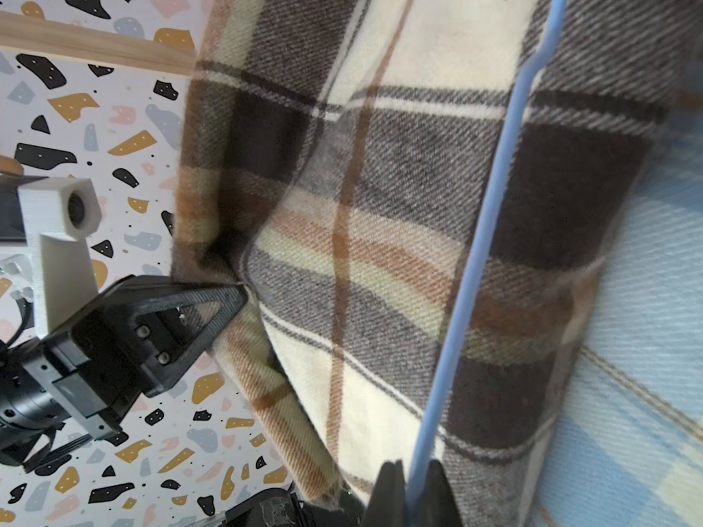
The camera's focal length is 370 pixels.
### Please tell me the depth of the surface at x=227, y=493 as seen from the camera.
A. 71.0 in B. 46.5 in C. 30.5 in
C.

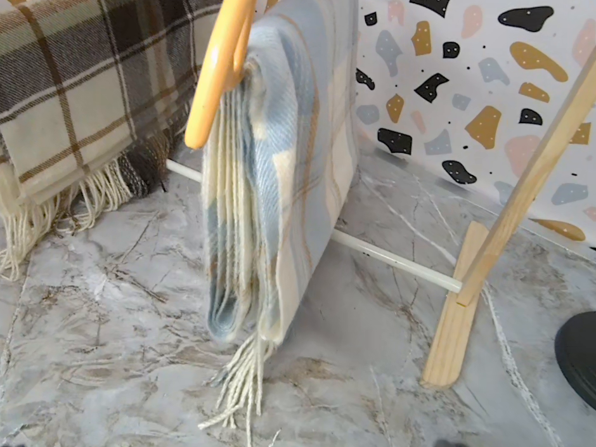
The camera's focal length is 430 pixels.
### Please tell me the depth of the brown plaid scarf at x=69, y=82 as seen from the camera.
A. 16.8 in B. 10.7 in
A.

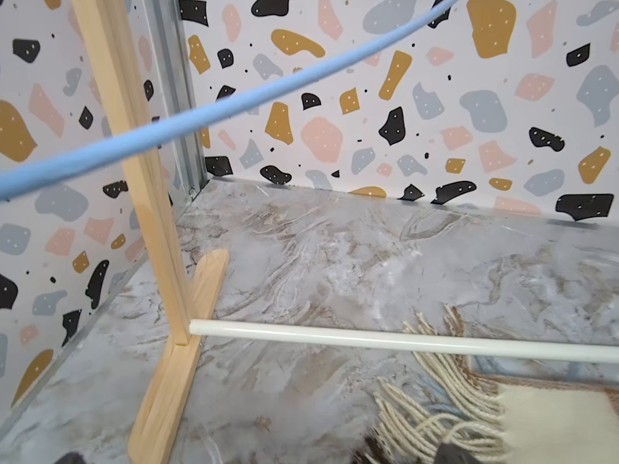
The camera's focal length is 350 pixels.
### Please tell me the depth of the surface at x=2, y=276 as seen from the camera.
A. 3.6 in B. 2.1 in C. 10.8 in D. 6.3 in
C.

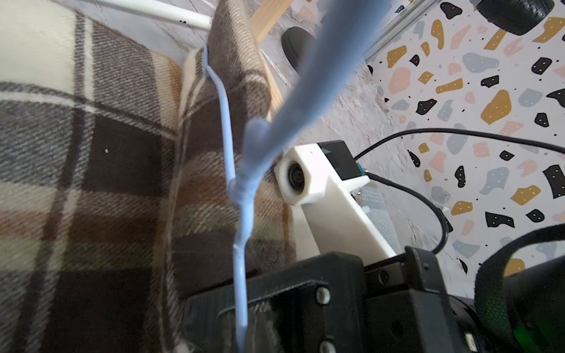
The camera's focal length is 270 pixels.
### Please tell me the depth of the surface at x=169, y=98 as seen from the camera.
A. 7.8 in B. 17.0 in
A.

